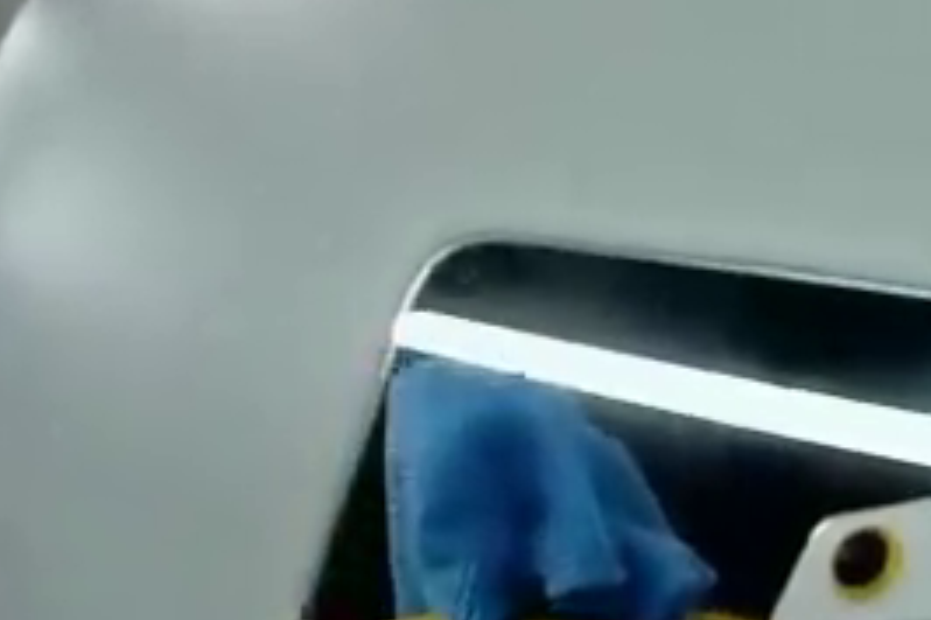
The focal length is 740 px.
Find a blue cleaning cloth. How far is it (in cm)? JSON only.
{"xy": [526, 516], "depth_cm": 10.6}
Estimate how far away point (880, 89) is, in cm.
13.3
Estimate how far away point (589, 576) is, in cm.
9.9
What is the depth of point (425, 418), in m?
0.121
